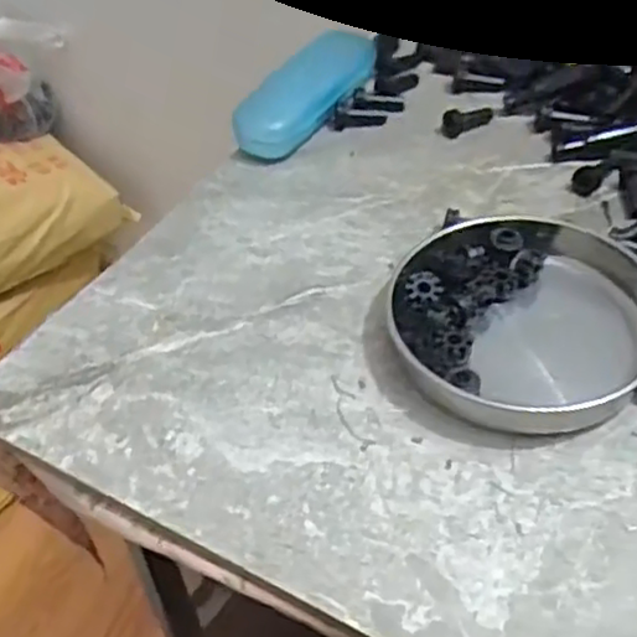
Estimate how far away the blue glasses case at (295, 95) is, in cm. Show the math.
Opposite edges: (243, 152), (365, 35)
Actual size ≈ 12.3 cm
Size in the image = √((365 − 243)² + (152 − 35)²) = 169 px
Focal length ≈ 810 px
Distance = focal length × actual size / size in the image = 810 × 12.3 / 169 = 59.0 cm
